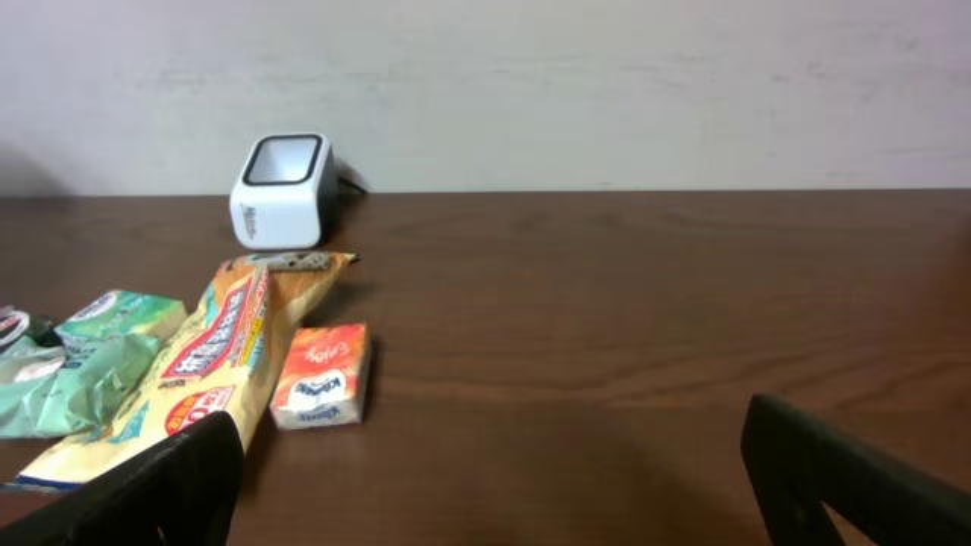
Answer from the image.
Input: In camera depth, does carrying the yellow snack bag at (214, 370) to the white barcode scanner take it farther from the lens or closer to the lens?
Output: Farther
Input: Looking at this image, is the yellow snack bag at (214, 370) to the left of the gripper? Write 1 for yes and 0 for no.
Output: 1
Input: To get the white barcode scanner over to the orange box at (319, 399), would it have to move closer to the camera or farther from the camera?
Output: Closer
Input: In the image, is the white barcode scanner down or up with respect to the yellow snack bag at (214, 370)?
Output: Up
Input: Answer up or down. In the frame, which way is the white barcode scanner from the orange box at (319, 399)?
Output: Up
